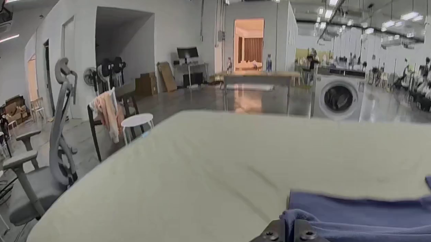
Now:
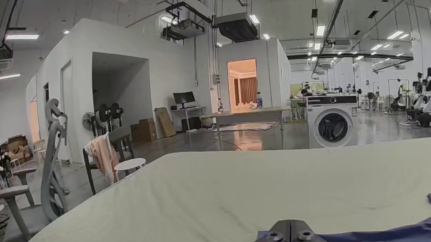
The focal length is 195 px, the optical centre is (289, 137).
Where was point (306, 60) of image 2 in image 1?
[314, 25]
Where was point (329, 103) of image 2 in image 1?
[338, 75]
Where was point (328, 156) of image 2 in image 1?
[336, 131]
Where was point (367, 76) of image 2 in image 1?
[374, 51]
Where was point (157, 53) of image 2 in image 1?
[163, 7]
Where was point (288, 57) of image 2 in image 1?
[297, 20]
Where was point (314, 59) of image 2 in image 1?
[323, 25]
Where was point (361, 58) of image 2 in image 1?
[370, 31]
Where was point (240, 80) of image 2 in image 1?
[245, 39]
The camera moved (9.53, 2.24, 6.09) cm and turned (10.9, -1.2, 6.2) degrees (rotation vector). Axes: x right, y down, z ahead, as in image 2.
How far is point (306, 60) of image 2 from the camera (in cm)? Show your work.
Match in image 1: (314, 25)
Lens distortion: too large to triangulate
Depth by eye ≈ 793.8 cm
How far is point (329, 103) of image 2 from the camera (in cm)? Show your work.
Match in image 1: (338, 75)
Lens distortion: small
Corrected for the turn = (338, 75) rotated by (-10.9, 1.2, -6.2) degrees = (335, 109)
Disparity in x = 335 - 329 = 6 px, too small to triangulate
Depth by eye ≈ 216.5 cm
